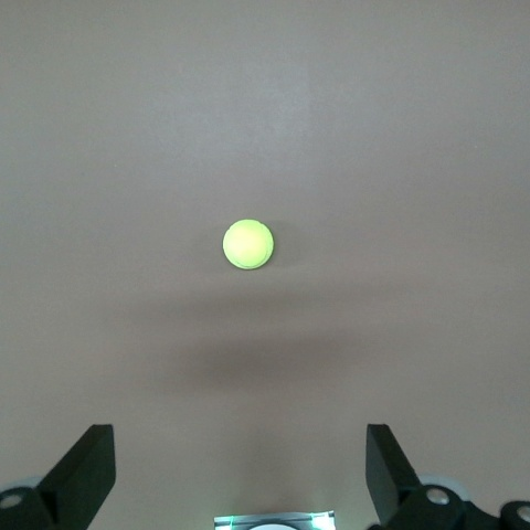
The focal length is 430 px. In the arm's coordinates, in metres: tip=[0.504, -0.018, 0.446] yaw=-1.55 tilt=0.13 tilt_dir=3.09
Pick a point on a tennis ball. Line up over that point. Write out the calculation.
Tennis ball: at (250, 244)
Spot straight below the gripper: (262, 251)
Gap right in the image ~ -0.016 m
Gap up in the image ~ 0.009 m
Image right, in the arm's axes = (cos(yaw), sin(yaw)) = (cos(-1.55), sin(-1.55)) = (0.021, -1.000)
Image up, in the arm's axes = (-sin(yaw), cos(yaw)) = (1.000, 0.021)
Move = gap right * image right + gap up * image up = -0.016 * (0.021, -1.000) + 0.009 * (1.000, 0.021) = (0.009, 0.016) m
Target = tip + move = (0.504, -0.018) + (0.009, 0.016) = (0.513, -0.002) m
Distance to move = sqrt(0.009**2 + 0.016**2) = 0.018 m
Already lined up (within 0.02 m)? 0.018 < 0.02, so yes
